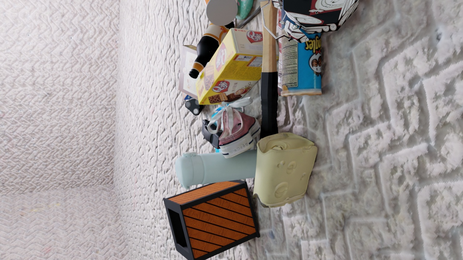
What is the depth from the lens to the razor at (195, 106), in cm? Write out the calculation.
Opposite edges: (185, 97), (200, 112)
True size parallel to the image plane ≈ 6.9 cm
Size in the image = √((200 - 185)² + (112 - 97)²) = 21 px
Focal length ≈ 330 px
Distance = focal length × true size / size in the image = 330 × 6.9 / 21 = 108.4 cm
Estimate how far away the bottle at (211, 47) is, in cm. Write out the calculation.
Opposite edges: (232, 21), (191, 77)
True size parallel to the image plane ≈ 17.5 cm
Size in the image = √((232 - 191)² + (77 - 21)²) = 69 px
Distance = focal length × true size / size in the image = 330 × 17.5 / 69 = 83.7 cm
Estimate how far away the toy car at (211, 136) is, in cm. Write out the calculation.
Opposite edges: (202, 119), (218, 148)
True size parallel to the image plane ≈ 8.3 cm
Size in the image = √((218 - 202)² + (148 - 119)²) = 33 px
Distance = focal length × true size / size in the image = 330 × 8.3 / 33 = 83.0 cm
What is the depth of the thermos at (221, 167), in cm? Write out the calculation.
Opposite edges: (175, 171), (256, 165)
True size parallel to the image plane ≈ 17.7 cm
Size in the image = √((256 - 175)² + (171 - 165)²) = 81 px
Distance = focal length × true size / size in the image = 330 × 17.7 / 81 = 72.1 cm
